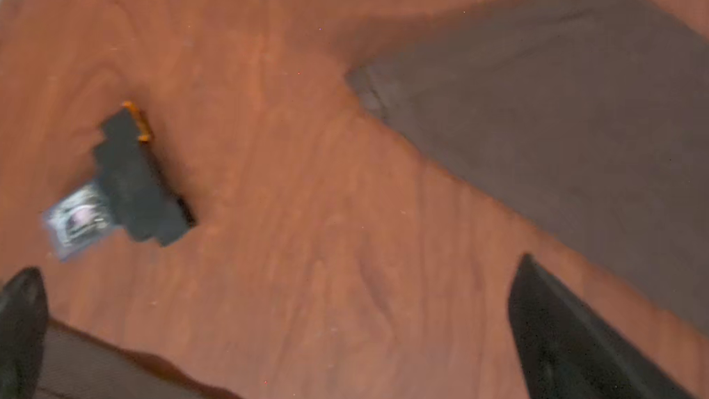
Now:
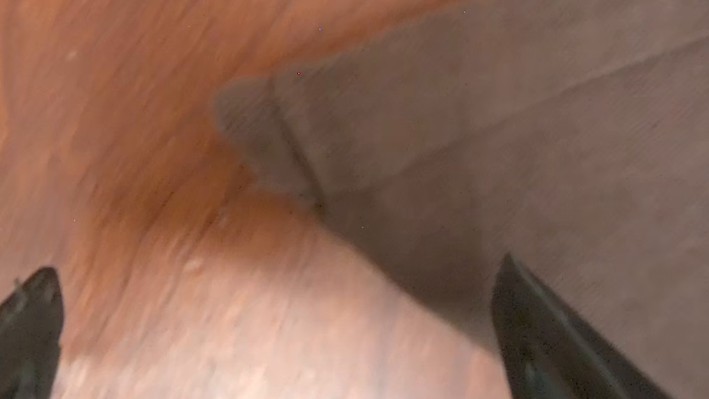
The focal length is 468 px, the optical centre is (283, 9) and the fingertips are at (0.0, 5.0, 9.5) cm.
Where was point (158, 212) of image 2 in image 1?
[321, 129]
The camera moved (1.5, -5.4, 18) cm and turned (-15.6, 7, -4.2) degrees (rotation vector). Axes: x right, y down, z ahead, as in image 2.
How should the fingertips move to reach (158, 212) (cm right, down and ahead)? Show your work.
Same point in image 1: (321, 129)
Lens distortion: small
With the camera's turn undone = (321, 129) rotated by (15.6, -7, 4.2) degrees = (259, -1)
Parallax in y = -1 - 212 = -213 px
Pixels from centre = -1 - 9 = -10 px
Depth = (focal length * move down - pixels from centre * move ahead) / parallax = (468 * (-5.4) - (-10) * 18) / (-213) = (-2527.2 - (-180)) / (-213) = -2347.2 / (-213) = 11.0 cm
Right of the camera ≈ -2.9 cm
Down from the camera ≈ 4.4 cm
Offset = (right, down, depth) - fingertips = (-2.9, 4.4, 11.0) - (0.0, 5.0, 9.5) = (-2.9, -0.6, 1.5) cm
Between the fingers? no
